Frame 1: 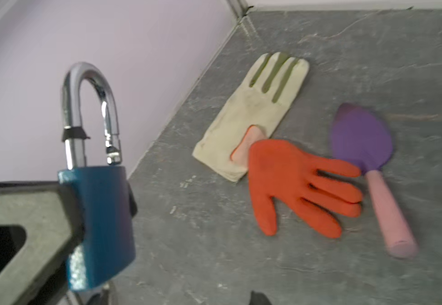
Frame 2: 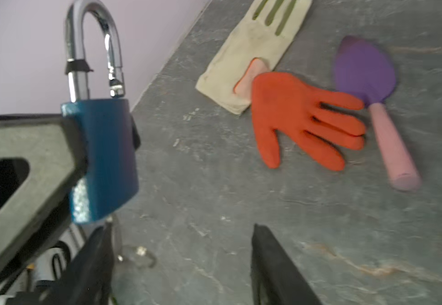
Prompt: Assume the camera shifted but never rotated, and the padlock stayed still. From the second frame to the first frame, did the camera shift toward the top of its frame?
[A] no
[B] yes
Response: [B] yes

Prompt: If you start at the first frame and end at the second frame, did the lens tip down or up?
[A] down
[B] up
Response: [A] down

